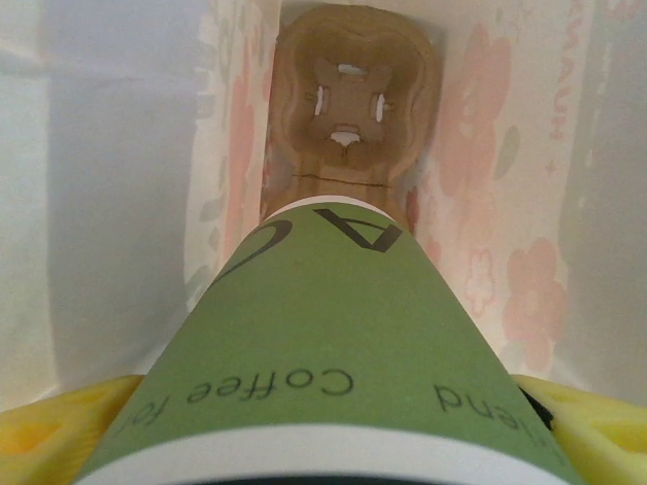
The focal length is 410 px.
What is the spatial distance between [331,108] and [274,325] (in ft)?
0.82

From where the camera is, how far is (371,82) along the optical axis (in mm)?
285

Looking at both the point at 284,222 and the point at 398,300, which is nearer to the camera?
the point at 398,300

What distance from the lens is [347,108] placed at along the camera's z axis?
289 mm

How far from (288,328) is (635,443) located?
6.3cm

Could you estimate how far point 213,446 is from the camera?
1.67 inches

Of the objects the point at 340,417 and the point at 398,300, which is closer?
the point at 340,417

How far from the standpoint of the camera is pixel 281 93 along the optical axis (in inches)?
10.60

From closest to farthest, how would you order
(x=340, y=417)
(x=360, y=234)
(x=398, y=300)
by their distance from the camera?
(x=340, y=417), (x=398, y=300), (x=360, y=234)

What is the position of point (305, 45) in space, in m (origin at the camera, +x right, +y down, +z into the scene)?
(-0.012, -0.127, 0.261)

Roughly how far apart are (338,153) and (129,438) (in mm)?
258

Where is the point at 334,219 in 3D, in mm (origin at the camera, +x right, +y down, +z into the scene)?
(3, -5, 95)

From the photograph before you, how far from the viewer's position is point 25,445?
0.07 m

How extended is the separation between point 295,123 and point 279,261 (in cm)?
21.6

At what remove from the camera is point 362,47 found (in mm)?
267

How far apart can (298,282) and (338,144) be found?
236 mm

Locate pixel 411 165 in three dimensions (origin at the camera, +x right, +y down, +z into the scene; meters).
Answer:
(0.062, -0.054, 0.285)

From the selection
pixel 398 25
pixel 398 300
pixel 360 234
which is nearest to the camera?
pixel 398 300

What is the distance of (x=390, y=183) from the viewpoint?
0.931 feet

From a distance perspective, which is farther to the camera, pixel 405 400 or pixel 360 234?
pixel 360 234

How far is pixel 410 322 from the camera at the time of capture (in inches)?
2.40

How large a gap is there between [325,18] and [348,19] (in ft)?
0.05

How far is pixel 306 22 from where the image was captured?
0.827ft
